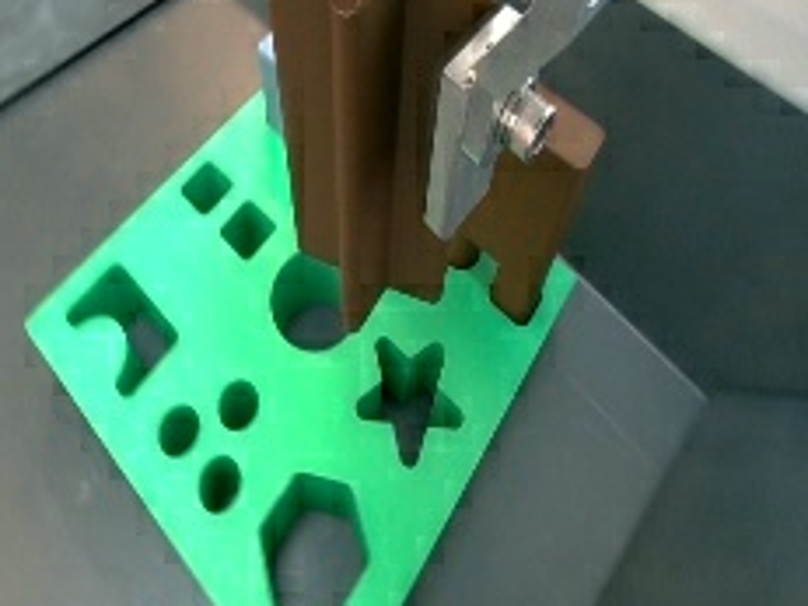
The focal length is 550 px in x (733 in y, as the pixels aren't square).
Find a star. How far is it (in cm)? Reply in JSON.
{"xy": [407, 397], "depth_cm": 33.4}
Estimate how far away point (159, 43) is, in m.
0.492
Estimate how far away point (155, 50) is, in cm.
48.7
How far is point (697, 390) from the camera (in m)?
0.348
